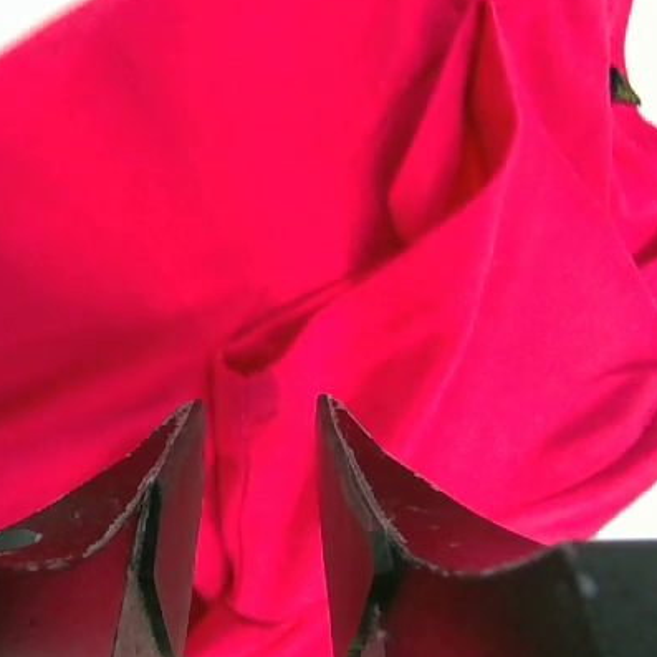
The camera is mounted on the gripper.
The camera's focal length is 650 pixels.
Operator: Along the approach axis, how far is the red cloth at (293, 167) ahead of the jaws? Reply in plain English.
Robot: The approach-axis offset between the TCP and the red cloth at (293, 167) is 63 millimeters.
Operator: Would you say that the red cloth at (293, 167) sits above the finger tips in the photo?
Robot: Yes.
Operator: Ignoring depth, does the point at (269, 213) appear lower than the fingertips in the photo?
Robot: No.
